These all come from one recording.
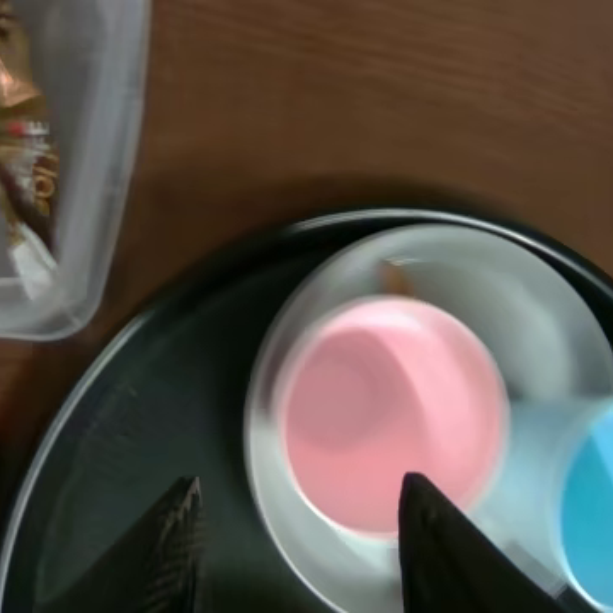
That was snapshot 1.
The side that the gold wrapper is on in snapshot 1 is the left.
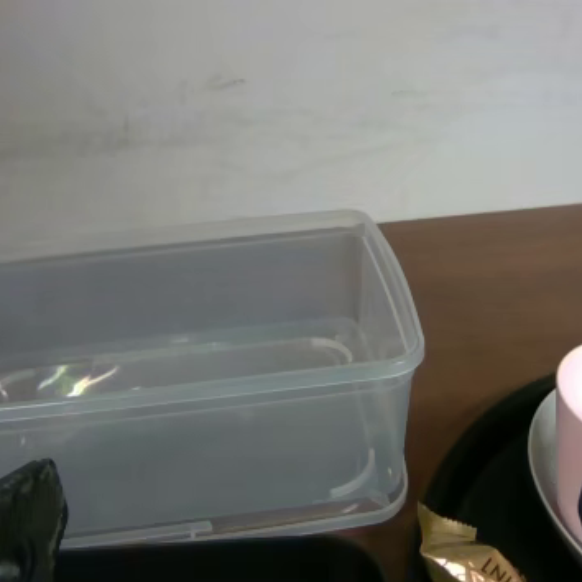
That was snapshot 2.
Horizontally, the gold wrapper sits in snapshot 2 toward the right.
